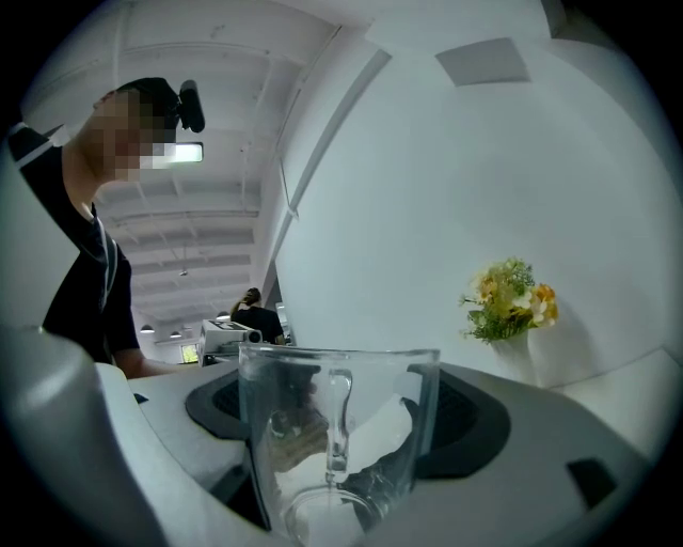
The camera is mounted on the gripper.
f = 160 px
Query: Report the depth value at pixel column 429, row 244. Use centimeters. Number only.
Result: 46.9
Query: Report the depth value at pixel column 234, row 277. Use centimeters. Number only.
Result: 483.8
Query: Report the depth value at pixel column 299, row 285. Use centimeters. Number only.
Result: 139.9
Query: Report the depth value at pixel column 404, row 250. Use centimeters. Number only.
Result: 54.4
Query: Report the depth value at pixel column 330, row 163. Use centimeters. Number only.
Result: 86.1
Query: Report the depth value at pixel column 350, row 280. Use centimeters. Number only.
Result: 81.1
